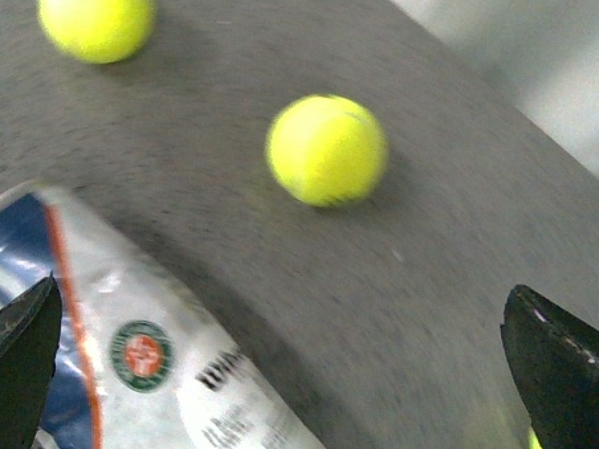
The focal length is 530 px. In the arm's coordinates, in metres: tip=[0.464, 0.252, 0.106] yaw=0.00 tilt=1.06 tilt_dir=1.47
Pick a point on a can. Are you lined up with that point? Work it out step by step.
Can: pixel (139, 372)
Going straight down, the gripper lands at: (190, 394)
Offset right in the image ≈ -0.020 m
Offset up in the image ≈ 0.007 m
Image right, in the arm's axes = (cos(yaw), sin(yaw)) = (cos(0.00), sin(0.00)) = (1.000, 0.000)
Image up, in the arm's axes = (-sin(yaw), cos(yaw)) = (0.000, 1.000)
Move = offset right · image right + offset up · image up = -0.020 · (1.000, 0.000) + 0.007 · (0.000, 1.000) = (-0.020, 0.007) m
New position = tip + move = (0.464, 0.252) + (-0.020, 0.007) = (0.444, 0.259) m
Distance to move = √((-0.020)² + 0.007²) = 0.021 m
Lined up (within 0.02 m)? 0.021 ≥ 0.02, so no
